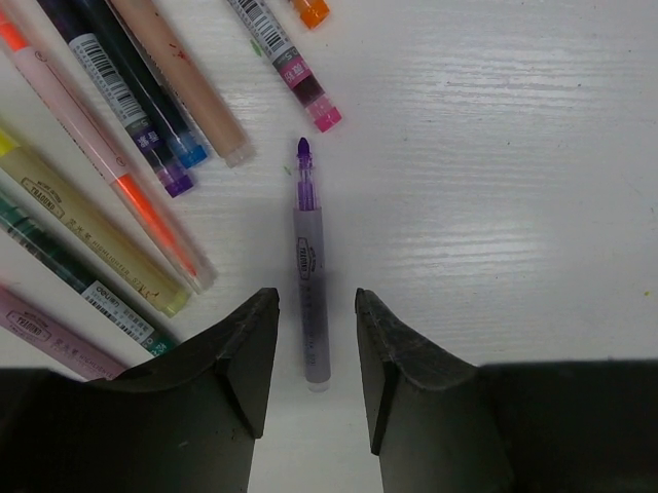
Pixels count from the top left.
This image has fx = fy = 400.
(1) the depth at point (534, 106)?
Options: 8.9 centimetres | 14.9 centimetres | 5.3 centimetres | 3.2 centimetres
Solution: 14.9 centimetres
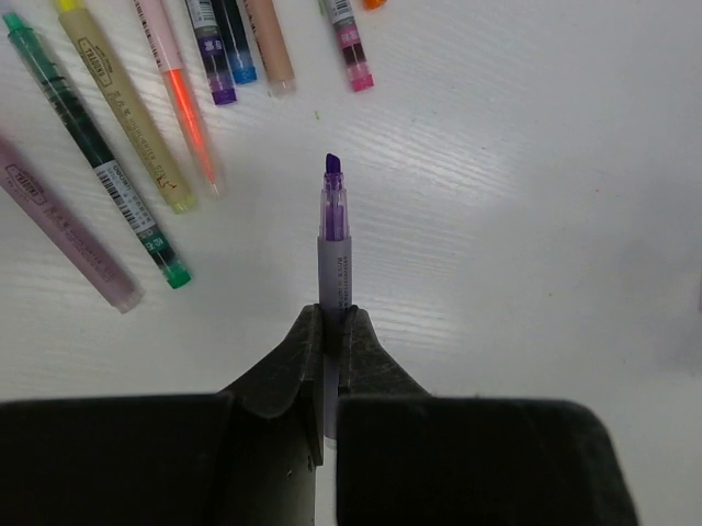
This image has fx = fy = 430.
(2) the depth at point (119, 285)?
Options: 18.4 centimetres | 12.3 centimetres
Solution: 18.4 centimetres
